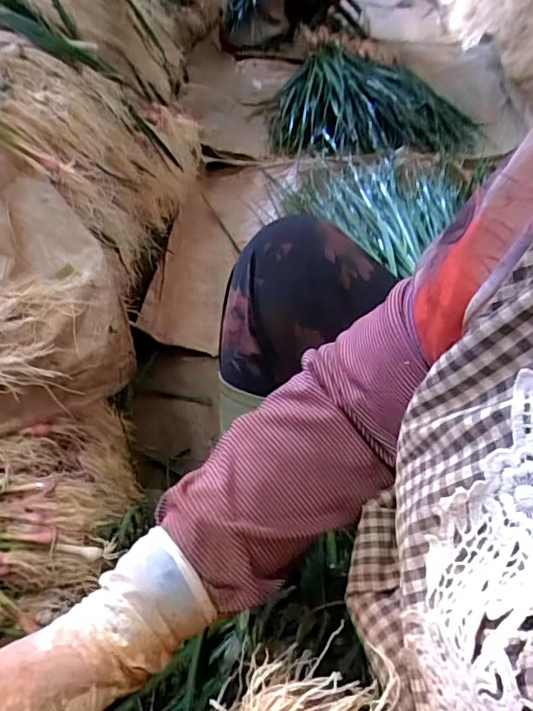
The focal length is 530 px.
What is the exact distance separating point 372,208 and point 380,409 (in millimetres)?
775

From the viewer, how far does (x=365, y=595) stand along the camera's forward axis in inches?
11.70

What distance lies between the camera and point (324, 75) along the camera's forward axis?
1.143m

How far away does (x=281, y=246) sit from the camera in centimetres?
45.9

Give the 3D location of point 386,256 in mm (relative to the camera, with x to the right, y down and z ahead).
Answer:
(202, -167, 895)

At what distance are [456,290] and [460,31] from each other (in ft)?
5.291

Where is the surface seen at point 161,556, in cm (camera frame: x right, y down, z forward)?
(-5.7, 11.0, 29.0)

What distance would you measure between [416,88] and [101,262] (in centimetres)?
96.9

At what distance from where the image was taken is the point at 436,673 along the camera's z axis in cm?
20.3

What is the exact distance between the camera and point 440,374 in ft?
0.737

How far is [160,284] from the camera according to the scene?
825 millimetres

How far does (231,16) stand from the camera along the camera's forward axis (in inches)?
46.49

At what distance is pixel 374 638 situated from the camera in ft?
0.930

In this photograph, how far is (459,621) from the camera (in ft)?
0.612

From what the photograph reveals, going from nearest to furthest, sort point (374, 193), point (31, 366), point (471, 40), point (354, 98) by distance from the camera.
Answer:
1. point (31, 366)
2. point (374, 193)
3. point (354, 98)
4. point (471, 40)

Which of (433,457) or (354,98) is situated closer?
(433,457)

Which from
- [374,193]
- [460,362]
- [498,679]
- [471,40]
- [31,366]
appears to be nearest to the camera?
[498,679]

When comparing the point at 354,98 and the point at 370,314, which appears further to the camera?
the point at 354,98

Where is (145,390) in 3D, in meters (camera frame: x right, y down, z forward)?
(-0.183, 0.053, 0.805)

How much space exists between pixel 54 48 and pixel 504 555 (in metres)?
0.618

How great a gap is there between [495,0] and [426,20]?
0.795 feet

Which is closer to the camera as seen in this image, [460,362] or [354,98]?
[460,362]

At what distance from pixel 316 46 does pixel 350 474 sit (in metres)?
1.245
